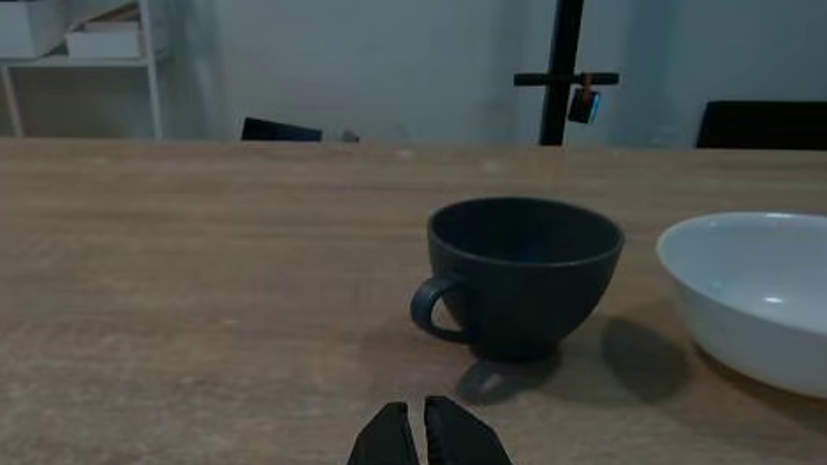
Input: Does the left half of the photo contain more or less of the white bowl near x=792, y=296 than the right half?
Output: Less
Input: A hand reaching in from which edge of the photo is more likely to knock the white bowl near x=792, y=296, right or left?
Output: Right
